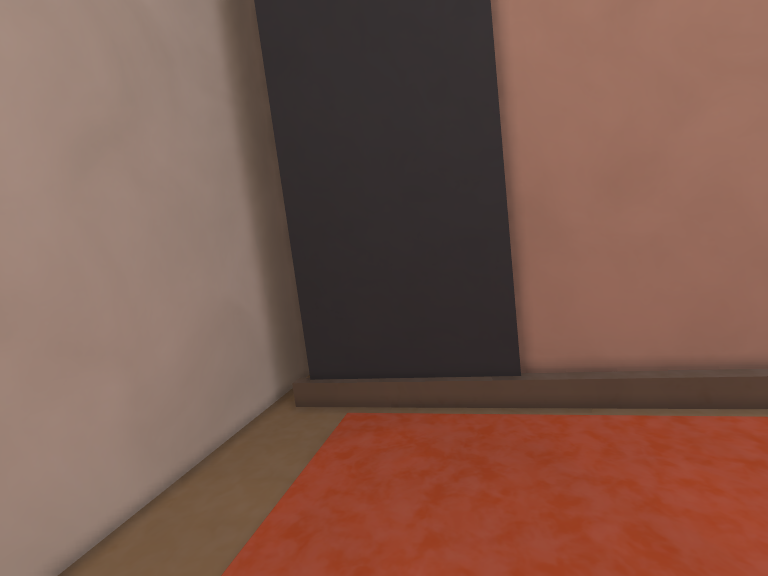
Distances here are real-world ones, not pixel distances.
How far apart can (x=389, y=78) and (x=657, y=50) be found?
0.648m

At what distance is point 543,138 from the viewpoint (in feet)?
3.184

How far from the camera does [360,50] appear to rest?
3.357 ft

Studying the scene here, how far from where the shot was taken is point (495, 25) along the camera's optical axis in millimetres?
963

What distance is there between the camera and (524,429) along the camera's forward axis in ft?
2.921

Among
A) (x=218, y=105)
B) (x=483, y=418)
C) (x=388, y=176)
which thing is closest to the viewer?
(x=483, y=418)

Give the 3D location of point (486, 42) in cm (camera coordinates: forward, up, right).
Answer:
(93.8, 62.1, 25.9)

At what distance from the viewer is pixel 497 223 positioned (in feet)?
3.256

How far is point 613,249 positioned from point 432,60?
26.95 inches

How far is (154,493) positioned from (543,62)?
4.509 ft

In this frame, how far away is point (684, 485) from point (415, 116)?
0.990 meters

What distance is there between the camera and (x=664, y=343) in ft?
3.161

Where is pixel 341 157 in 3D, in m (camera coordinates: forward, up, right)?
(1.080, 0.380, -0.124)

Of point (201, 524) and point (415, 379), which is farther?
point (415, 379)

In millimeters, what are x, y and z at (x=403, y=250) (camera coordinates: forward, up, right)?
(1070, 108, 56)

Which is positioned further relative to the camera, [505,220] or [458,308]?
[458,308]

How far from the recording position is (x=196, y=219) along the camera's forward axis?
39.20 inches

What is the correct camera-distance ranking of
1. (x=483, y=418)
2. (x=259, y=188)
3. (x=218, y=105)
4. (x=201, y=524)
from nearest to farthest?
(x=201, y=524) < (x=483, y=418) < (x=218, y=105) < (x=259, y=188)

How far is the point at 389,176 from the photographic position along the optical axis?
1.051m

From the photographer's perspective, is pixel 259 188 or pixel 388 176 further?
pixel 259 188

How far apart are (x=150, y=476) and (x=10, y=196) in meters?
0.601

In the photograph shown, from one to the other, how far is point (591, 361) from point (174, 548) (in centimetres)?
103.8

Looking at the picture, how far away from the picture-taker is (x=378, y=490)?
2.403 ft
